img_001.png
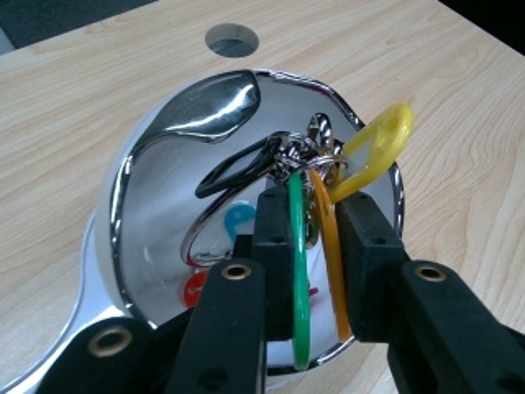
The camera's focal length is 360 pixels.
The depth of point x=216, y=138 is 5.1 inches.
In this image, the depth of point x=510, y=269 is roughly 9.5 inches.
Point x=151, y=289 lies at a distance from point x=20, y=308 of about 4.9 inches.
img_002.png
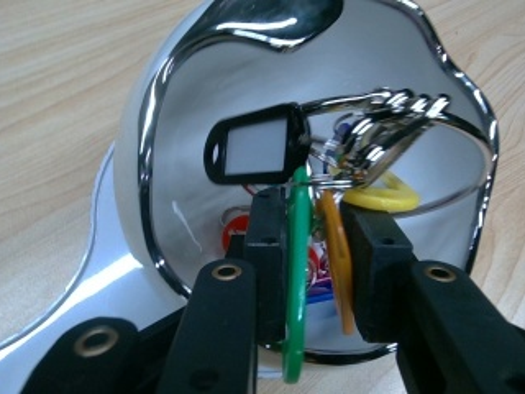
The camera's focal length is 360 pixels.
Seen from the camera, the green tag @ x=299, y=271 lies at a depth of 3.3 inches.
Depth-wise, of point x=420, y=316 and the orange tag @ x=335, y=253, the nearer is point x=420, y=316.
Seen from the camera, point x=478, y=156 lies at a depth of 4.8 inches.
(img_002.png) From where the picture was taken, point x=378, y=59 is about 5.8 inches away.
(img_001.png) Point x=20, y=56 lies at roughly 11.6 inches from the camera.
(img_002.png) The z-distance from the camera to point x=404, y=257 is 2.9 inches.
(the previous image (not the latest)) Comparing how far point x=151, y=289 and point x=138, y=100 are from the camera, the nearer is point x=151, y=289.
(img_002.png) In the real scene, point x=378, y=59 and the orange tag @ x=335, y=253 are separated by 3.8 inches, point to point.
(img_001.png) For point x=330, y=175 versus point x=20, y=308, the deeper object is point x=20, y=308.
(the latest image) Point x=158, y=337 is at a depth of 2.6 inches.
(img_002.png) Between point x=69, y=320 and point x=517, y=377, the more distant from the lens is point x=69, y=320.
